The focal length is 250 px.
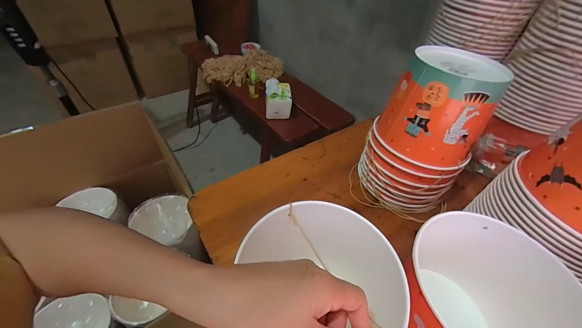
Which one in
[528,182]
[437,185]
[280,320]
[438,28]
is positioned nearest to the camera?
[280,320]

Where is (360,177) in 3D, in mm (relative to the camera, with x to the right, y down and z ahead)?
(141, 27, 505)

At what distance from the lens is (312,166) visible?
0.526 meters

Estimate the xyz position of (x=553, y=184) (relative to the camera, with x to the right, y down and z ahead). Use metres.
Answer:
(0.288, 0.023, 0.274)

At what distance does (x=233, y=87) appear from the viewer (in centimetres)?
112.4

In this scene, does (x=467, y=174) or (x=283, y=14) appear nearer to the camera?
(x=467, y=174)

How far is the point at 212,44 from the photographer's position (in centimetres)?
127.7

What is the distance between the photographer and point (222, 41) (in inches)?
63.05

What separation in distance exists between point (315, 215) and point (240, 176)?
225mm

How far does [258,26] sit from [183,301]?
168.6 cm

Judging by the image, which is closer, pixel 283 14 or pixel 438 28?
pixel 438 28

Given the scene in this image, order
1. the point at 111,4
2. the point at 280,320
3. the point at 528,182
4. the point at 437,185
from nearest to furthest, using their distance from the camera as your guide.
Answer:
the point at 280,320 < the point at 528,182 < the point at 437,185 < the point at 111,4

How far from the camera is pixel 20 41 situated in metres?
0.898

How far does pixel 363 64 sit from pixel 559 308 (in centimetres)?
100.9

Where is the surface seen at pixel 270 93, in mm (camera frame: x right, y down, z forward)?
(-77, -261, 929)

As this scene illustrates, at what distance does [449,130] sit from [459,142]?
0.027 meters

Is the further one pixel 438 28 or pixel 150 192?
pixel 150 192

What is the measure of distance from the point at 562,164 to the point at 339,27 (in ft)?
3.285

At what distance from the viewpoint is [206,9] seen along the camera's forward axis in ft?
5.107

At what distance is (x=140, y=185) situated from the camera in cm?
83.9

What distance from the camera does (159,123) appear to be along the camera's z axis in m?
1.558

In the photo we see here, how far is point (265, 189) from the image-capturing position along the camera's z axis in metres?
0.469

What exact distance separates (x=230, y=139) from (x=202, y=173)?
0.379m
